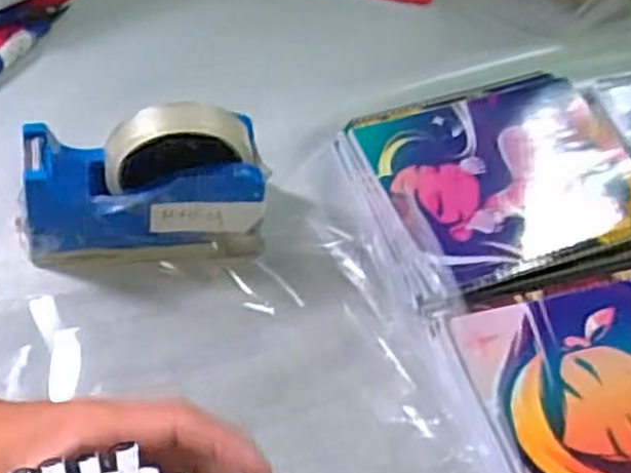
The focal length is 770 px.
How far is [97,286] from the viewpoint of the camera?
19.83 inches

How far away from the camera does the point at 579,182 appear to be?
588 mm

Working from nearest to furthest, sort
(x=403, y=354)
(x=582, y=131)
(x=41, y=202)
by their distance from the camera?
(x=41, y=202), (x=403, y=354), (x=582, y=131)

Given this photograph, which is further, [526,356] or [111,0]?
[111,0]

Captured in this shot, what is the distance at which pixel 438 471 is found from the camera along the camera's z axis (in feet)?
1.583

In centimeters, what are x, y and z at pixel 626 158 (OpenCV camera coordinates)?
(23.4, -5.9, 60.3)

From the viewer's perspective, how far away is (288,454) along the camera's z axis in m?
0.467

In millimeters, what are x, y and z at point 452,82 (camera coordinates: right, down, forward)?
(116, -131, 663)

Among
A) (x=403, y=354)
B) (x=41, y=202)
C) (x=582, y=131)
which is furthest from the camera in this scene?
(x=582, y=131)

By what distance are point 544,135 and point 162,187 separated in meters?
0.302

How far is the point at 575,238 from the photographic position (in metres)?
0.561

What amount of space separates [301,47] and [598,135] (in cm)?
24.5

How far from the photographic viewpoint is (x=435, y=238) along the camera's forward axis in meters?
0.537

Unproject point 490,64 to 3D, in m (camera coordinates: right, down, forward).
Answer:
(0.151, -0.149, 0.678)

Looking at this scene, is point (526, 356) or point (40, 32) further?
point (40, 32)

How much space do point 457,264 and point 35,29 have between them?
1.267 ft

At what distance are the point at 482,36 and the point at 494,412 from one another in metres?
0.340

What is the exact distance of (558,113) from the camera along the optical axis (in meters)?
0.616

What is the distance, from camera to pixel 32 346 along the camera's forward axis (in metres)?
0.475

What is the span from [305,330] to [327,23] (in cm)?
29.1

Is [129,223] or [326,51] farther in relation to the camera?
[326,51]

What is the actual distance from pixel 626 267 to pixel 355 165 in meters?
0.201

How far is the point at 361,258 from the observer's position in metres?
0.548
